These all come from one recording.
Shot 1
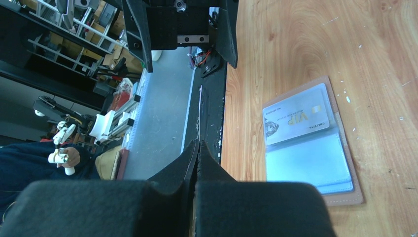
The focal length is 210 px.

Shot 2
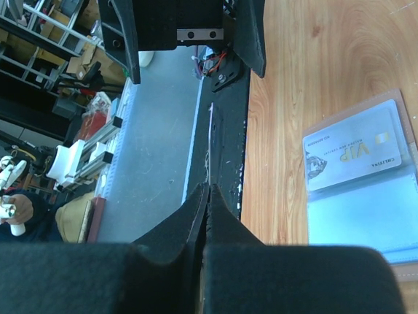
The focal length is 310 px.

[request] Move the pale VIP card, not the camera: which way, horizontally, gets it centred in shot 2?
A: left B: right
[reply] A
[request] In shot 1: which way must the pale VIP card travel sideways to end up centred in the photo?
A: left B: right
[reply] A
